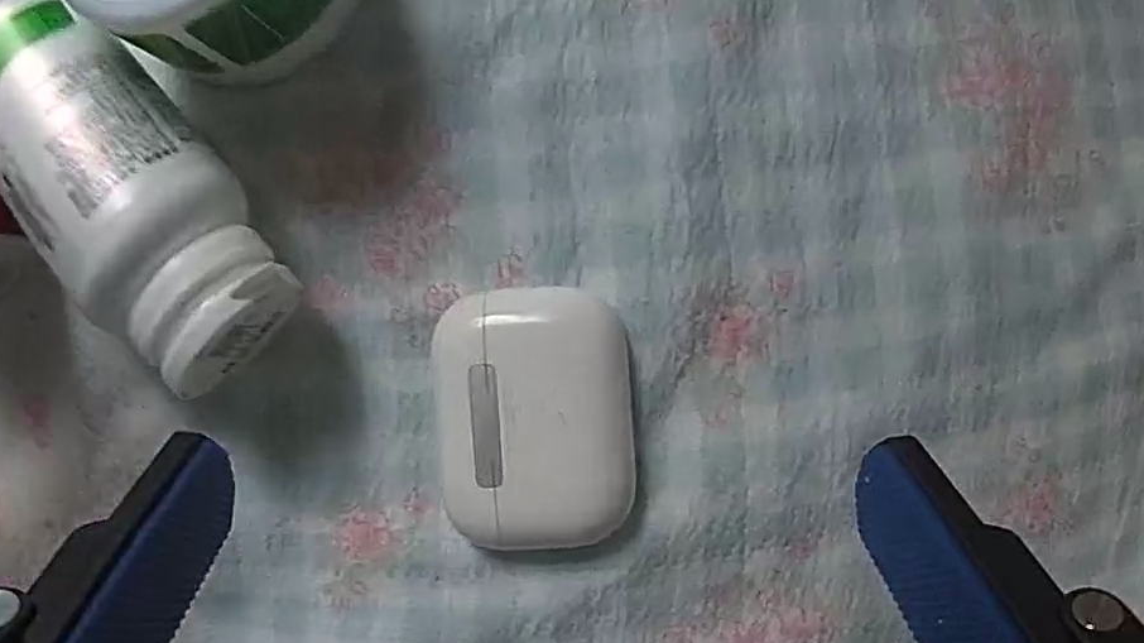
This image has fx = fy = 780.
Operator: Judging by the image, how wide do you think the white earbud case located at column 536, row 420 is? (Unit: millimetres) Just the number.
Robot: 43
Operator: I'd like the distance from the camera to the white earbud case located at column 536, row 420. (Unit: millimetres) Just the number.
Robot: 160
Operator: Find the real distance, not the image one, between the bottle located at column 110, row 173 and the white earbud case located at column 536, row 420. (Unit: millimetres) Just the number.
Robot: 104
